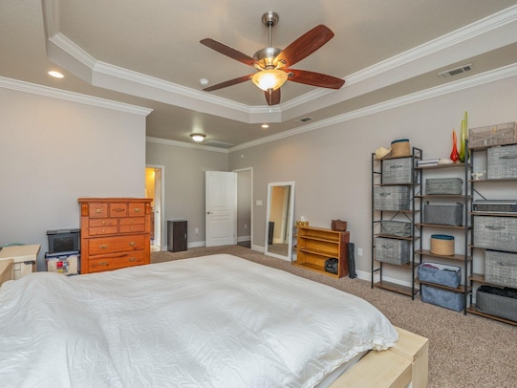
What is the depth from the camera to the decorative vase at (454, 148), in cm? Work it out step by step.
Edges: (454, 130), (454, 162)
Physical span across the view ≈ 36.2 cm
Apparent span = 162 - 130 = 32 px
Focal length ≈ 270 px
Depth = focal length × physical span / apparent span = 270 × 36.2 / 32 = 305.4 cm
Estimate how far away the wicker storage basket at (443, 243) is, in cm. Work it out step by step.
Edges: (430, 245), (454, 245)
Physical span across the view ≈ 28.3 cm
Apparent span = 454 - 430 = 24 px
Depth = focal length × physical span / apparent span = 270 × 28.3 / 24 = 318.4 cm
